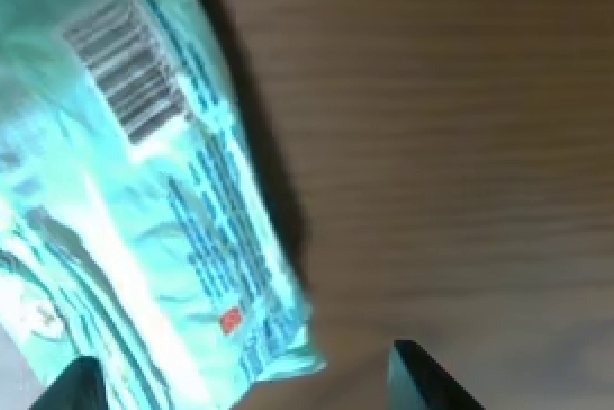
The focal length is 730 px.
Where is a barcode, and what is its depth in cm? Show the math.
Pixel: (113, 43)
Edges: (95, 10), (165, 126)
Size in pixels = √((165 − 95)² + (126 − 10)²) = 135 px
Actual size ≈ 2.4 cm
Depth = focal length × actual size / size in pixels = 730 × 2.4 / 135 = 13.0 cm
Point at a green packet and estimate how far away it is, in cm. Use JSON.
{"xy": [28, 154], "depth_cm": 12.5}
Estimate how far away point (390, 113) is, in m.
0.174
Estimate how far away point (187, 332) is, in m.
0.151
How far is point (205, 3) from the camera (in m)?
0.148
